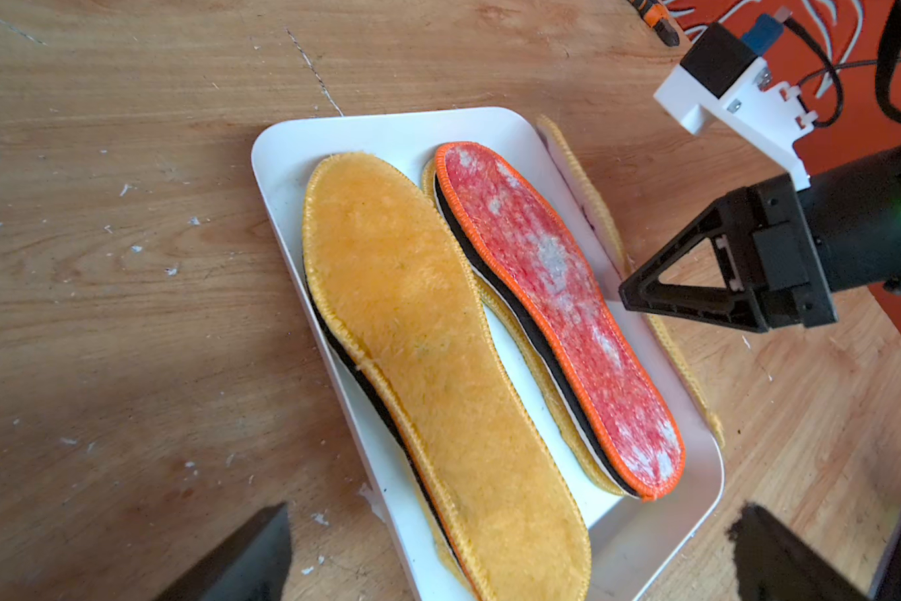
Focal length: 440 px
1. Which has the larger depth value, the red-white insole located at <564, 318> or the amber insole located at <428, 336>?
red-white insole
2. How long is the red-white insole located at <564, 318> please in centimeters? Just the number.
23.6
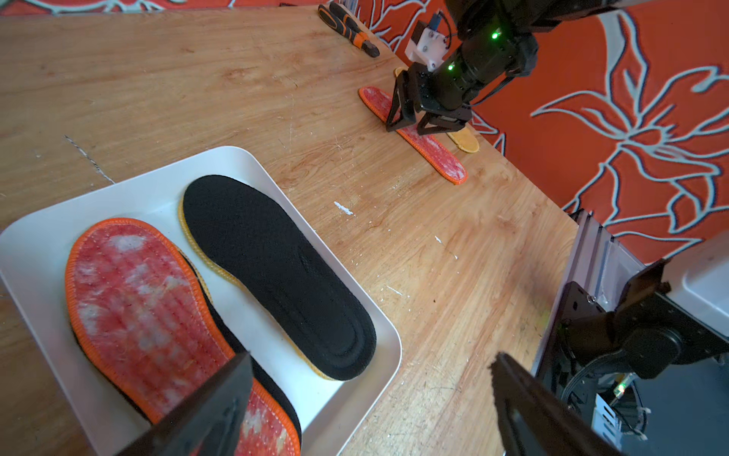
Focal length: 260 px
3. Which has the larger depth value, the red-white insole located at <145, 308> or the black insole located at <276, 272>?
black insole
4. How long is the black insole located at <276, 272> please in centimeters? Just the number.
23.4
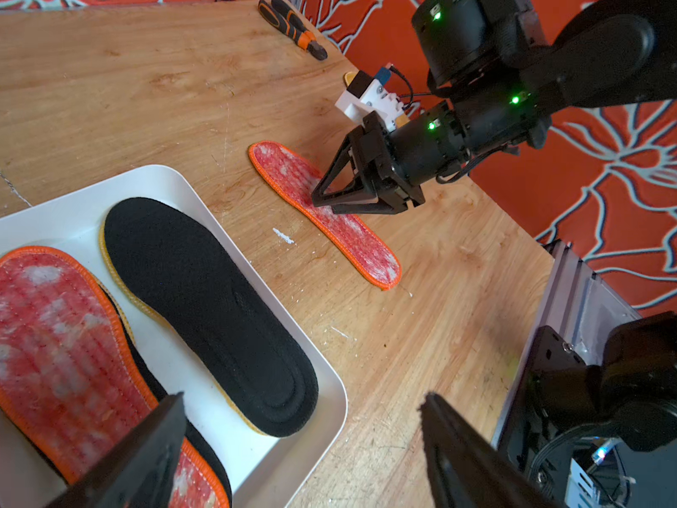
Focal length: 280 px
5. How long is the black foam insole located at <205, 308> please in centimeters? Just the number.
23.4
